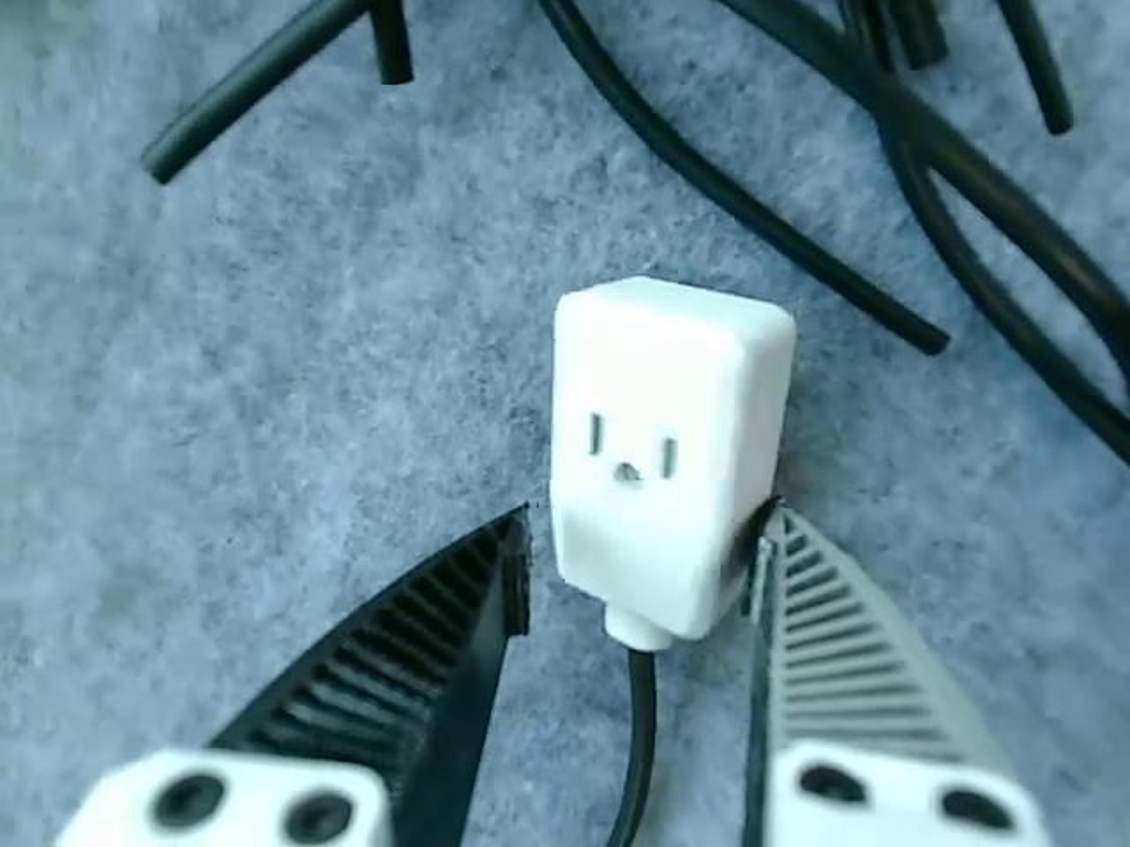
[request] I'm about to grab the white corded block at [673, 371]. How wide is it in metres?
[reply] 0.033 metres
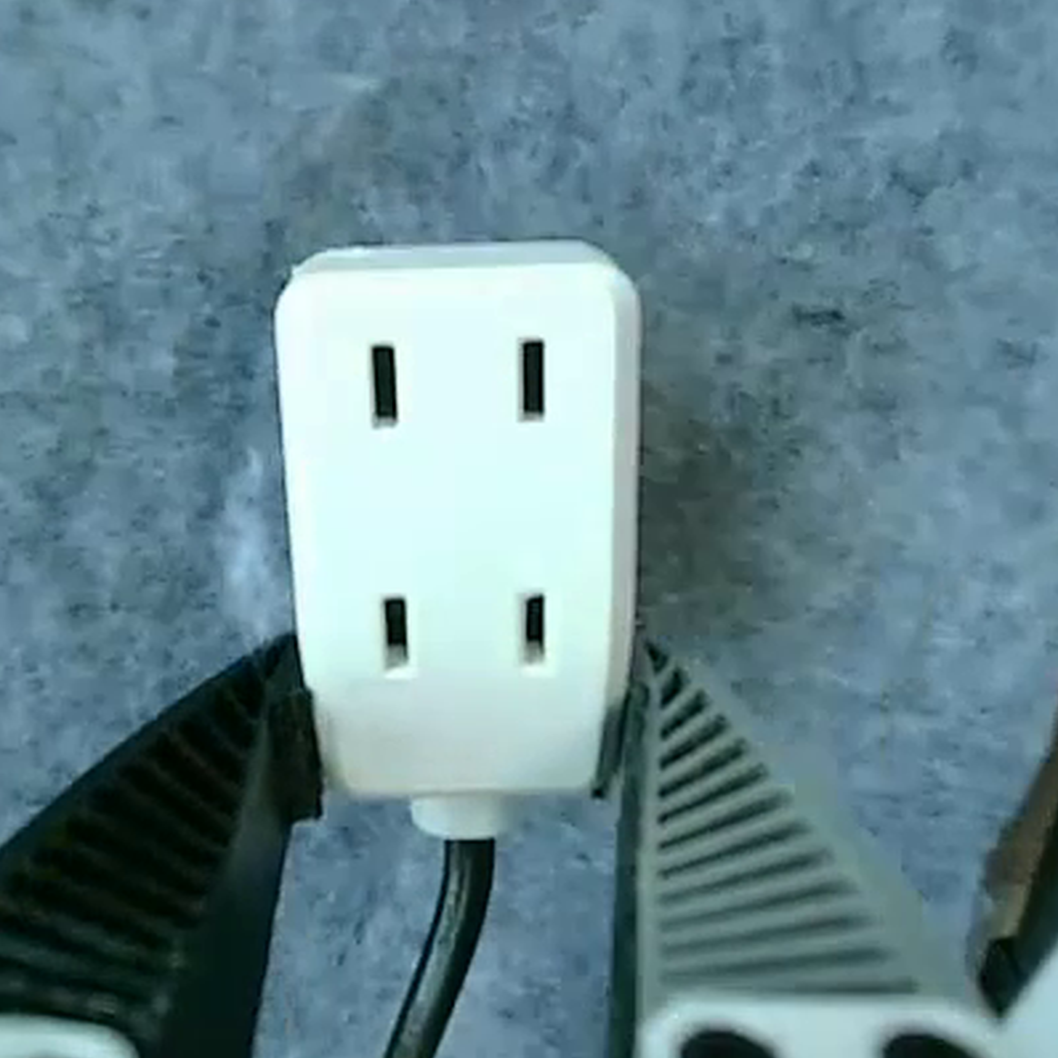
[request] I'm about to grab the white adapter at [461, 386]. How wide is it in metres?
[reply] 0.032 metres
